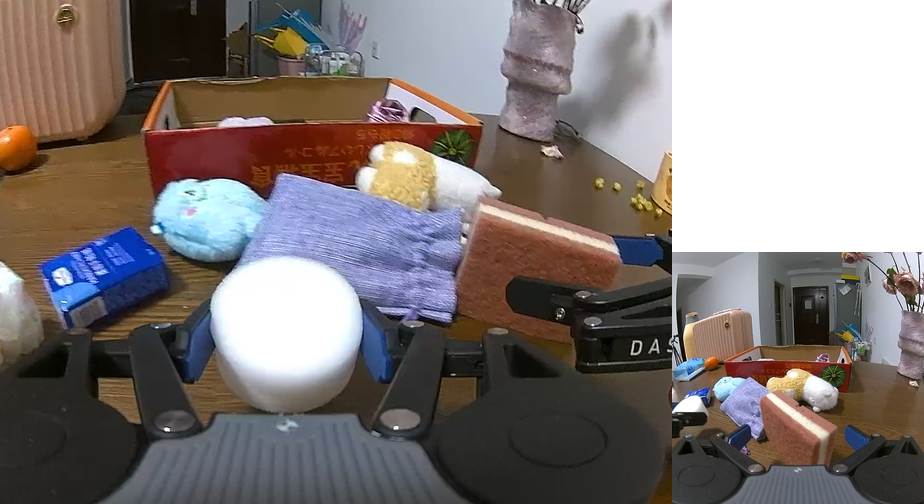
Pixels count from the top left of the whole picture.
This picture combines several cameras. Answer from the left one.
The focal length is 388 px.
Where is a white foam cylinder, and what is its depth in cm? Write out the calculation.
Location: (286, 329)
Edges: (212, 336), (362, 333)
Span in pixels = sqrt((362 - 212)**2 + (336 - 333)**2) = 150 px
Physical span ~ 5.0 cm
Distance from the camera = focal length * physical span / span in pixels = 388 * 5.0 / 150 = 12.9 cm
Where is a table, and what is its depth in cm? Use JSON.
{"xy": [84, 199], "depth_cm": 34.9}
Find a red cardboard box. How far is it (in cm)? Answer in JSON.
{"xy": [312, 157], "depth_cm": 34.0}
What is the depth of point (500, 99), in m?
0.963
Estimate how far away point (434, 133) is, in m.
0.352
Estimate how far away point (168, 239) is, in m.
0.260
